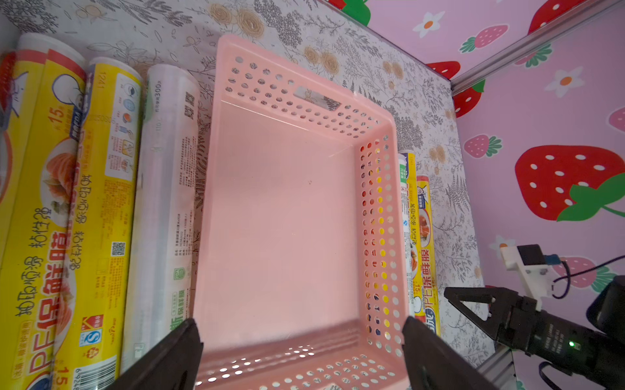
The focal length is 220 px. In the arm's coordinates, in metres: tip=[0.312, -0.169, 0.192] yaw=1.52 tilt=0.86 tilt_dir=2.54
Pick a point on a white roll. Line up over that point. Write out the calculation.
White roll: at (159, 277)
Spot straight below the gripper: (223, 284)
Offset right in the image ≈ -0.060 m
Offset up in the image ≈ 0.012 m
Image right, in the arm's axes = (cos(yaw), sin(yaw)) = (cos(1.52), sin(1.52)) = (0.051, 0.999)
Image up, in the arm's axes = (-sin(yaw), cos(yaw)) = (-0.999, 0.051)
Move = offset right × image right + offset up × image up = -0.060 × (0.051, 0.999) + 0.012 × (-0.999, 0.051) = (-0.015, -0.059) m
Target = tip + move = (0.312, -0.169) + (-0.015, -0.059) = (0.297, -0.228) m
Length of the move = √((-0.015)² + (-0.059)²) = 0.061 m
Lined up before the move (within 0.02 m)? 0.061 ≥ 0.02, so no
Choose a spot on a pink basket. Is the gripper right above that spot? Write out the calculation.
Pink basket: at (300, 310)
Spot straight below the gripper: (223, 284)
Offset right in the image ≈ 0.098 m
Offset up in the image ≈ -0.037 m
Image right, in the arm's axes = (cos(yaw), sin(yaw)) = (cos(1.52), sin(1.52)) = (0.051, 0.999)
Image up, in the arm's axes = (-sin(yaw), cos(yaw)) = (-0.999, 0.051)
Move = offset right × image right + offset up × image up = 0.098 × (0.051, 0.999) + (-0.037) × (-0.999, 0.051) = (0.042, 0.096) m
Target = tip + move = (0.312, -0.169) + (0.042, 0.096) = (0.354, -0.073) m
Length of the move = √(0.042² + 0.096²) = 0.105 m
Lined up (within 0.02 m)? 0.105 ≥ 0.02, so no
